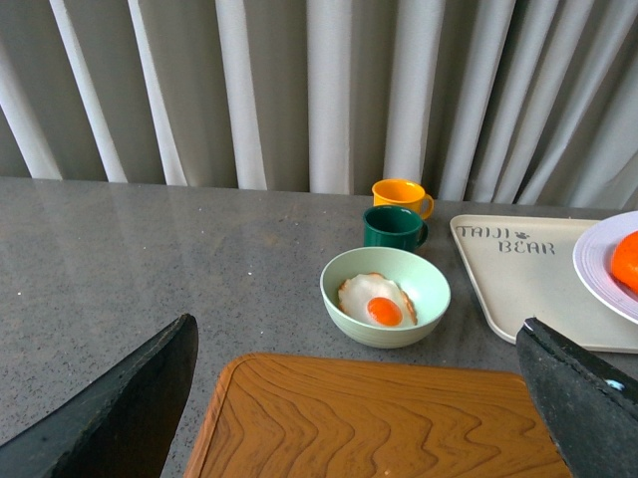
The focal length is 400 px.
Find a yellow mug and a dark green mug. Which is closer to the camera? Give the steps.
Yellow mug: pixel (404, 193), depth ≈ 61.0 cm
Dark green mug: pixel (382, 219), depth ≈ 52.8 cm
Comparison: 52.8 < 61.0
Closer to the camera: dark green mug
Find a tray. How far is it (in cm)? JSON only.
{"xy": [516, 258], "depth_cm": 54.5}
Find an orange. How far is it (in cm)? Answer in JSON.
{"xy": [625, 254], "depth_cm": 43.5}
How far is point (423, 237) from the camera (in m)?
0.537
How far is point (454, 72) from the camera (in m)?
0.594
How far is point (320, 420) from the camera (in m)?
0.325
